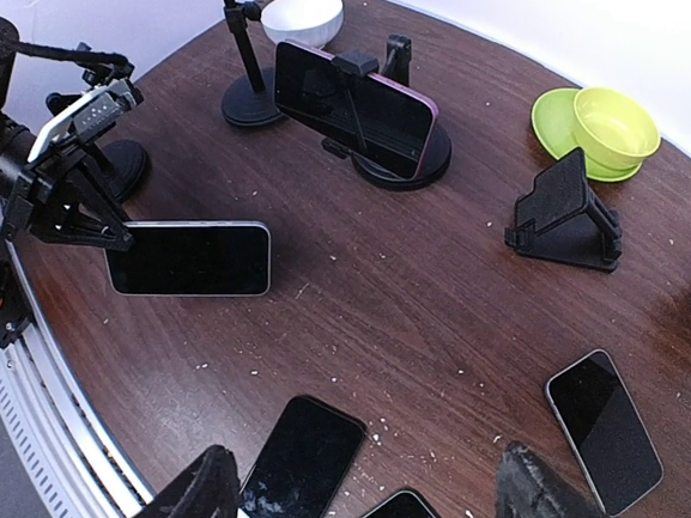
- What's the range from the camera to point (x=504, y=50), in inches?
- 20.2 in.
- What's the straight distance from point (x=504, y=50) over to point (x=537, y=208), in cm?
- 31.5 cm.
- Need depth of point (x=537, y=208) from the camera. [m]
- 0.345 m.
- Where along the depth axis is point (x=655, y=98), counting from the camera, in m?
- 0.412 m.
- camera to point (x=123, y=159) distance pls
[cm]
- 47.1 cm.
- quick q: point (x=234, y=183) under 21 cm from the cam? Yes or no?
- No.
